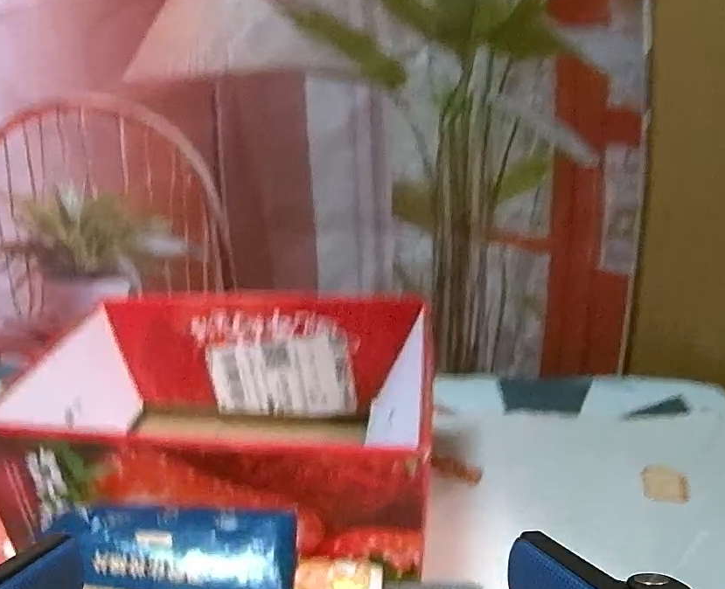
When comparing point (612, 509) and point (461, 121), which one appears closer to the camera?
point (612, 509)

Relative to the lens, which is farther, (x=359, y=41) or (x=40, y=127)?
(x=40, y=127)

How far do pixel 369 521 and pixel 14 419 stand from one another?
10.82 inches

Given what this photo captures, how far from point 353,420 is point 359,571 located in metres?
0.267

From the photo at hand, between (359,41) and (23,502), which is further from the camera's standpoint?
(359,41)

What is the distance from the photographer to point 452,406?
0.664 metres

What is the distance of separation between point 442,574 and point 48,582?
389 mm

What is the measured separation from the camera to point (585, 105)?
2.398 feet

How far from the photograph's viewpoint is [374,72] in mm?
760

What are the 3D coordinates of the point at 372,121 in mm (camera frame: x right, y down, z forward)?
(14, -213, 782)

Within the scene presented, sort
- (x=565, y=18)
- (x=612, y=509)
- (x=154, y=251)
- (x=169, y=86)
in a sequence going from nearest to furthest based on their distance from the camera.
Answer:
(x=612, y=509) → (x=565, y=18) → (x=169, y=86) → (x=154, y=251)

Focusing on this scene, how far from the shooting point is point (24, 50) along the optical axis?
0.785 meters

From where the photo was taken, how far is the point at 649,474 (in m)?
0.534

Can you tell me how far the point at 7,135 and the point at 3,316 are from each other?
30.4 cm

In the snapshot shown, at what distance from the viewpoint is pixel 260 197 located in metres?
0.836

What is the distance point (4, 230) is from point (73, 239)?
12.6cm

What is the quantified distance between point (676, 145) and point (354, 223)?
417mm

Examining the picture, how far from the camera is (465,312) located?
848 mm

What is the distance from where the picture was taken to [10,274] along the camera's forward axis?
0.920 meters

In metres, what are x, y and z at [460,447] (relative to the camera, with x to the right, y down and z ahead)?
(0.092, 0.140, 0.591)

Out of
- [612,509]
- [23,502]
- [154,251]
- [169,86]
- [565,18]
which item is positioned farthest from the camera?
[154,251]

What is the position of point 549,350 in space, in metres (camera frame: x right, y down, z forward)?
(0.249, 0.070, 0.842)

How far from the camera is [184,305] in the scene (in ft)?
1.990
